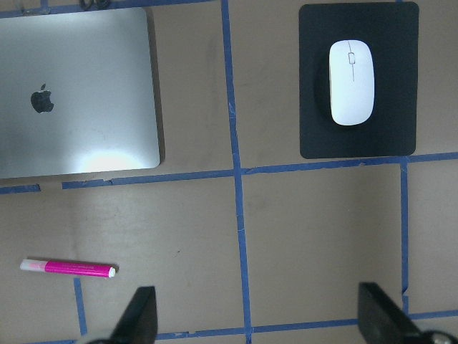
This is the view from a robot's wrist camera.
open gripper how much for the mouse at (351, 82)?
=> 5.9cm
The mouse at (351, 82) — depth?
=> 43.7cm
